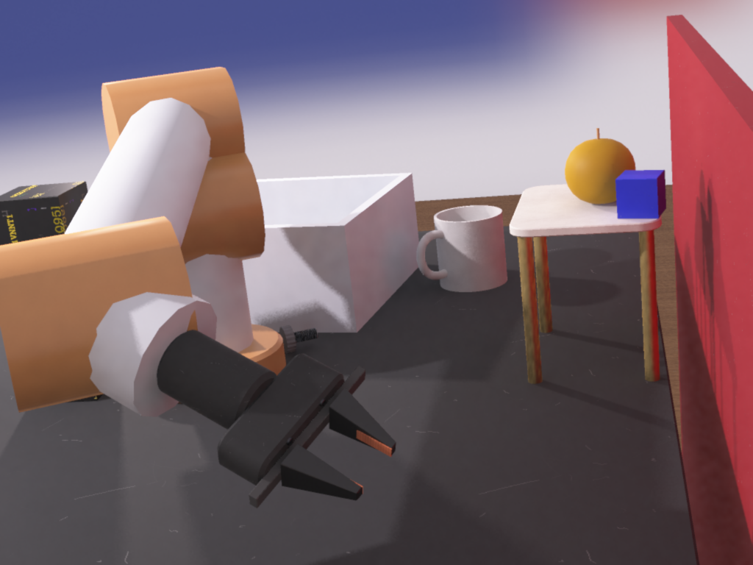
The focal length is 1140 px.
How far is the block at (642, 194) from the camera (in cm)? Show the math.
Real span ≈ 4.3 cm
Edge pixels: (616, 194), (665, 194)
Apparent span = 665 - 616 = 49 px
Distance = focal length · real span / apparent span = 1140 · 4.3 / 49 = 100.0 cm
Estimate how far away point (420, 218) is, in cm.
558.1
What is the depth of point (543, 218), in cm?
102.2
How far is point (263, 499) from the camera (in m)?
0.657
